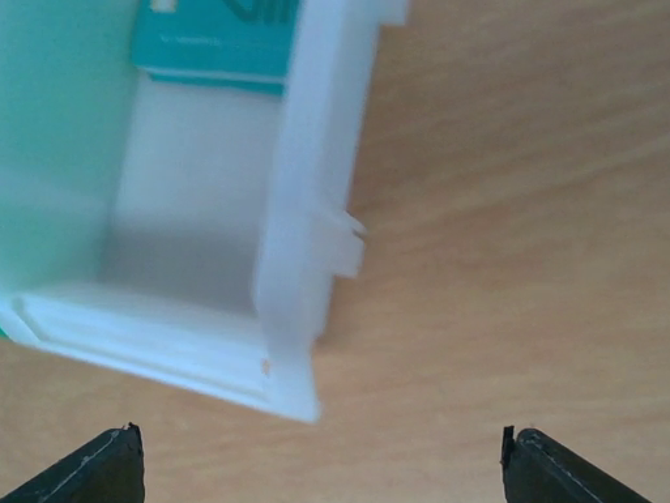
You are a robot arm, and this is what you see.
[request] Is the gap between the fingertips and the teal card near (x=218, y=18) smaller than 9 centimetres?
[reply] no
